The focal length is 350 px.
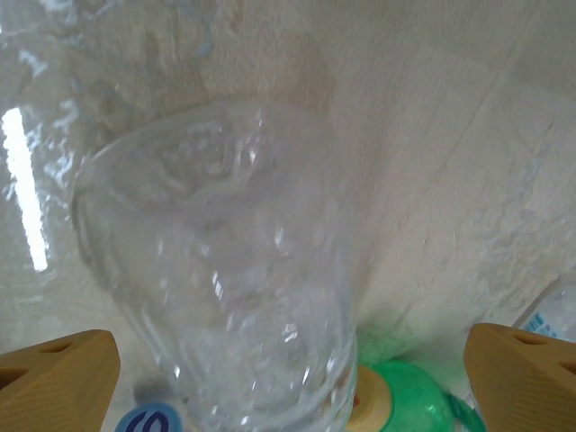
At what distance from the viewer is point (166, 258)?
128 millimetres

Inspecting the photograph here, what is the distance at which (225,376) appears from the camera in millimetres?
165

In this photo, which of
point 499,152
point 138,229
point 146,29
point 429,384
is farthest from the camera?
point 429,384

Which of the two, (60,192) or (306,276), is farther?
(306,276)

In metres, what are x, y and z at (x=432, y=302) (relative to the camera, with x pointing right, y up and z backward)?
(0.083, -0.050, -0.197)

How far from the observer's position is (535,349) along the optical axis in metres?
0.073

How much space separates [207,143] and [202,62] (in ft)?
0.077

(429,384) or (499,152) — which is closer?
(499,152)

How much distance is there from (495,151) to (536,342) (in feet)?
0.288

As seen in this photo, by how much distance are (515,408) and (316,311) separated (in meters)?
0.095

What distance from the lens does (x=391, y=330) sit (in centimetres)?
20.3

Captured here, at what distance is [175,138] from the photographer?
10.5 centimetres

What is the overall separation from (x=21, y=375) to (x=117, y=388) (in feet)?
0.393

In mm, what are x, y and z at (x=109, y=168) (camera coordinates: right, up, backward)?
(-53, 14, -106)

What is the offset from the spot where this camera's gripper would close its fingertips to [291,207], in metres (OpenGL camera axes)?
(0.002, 0.037, -0.037)

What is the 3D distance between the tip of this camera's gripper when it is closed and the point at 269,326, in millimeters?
66

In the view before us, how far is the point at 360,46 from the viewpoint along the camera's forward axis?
0.102 m

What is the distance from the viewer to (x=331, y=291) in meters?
0.162

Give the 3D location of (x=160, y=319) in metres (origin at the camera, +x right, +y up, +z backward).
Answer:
(-0.050, -0.043, -0.142)

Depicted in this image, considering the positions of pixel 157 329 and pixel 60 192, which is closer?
pixel 60 192

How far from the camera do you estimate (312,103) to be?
0.109 meters

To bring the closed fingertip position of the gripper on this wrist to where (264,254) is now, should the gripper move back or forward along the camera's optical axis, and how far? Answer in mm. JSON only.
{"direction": "forward", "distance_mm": 44}

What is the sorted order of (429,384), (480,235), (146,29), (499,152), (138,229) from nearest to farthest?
1. (146,29)
2. (138,229)
3. (499,152)
4. (480,235)
5. (429,384)

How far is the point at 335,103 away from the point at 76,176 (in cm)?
8.2

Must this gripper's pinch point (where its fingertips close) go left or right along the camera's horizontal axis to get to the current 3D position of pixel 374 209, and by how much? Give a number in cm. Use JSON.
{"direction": "right", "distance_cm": 3.6}

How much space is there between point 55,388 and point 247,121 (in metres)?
0.082

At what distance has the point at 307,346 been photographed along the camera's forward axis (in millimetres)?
170
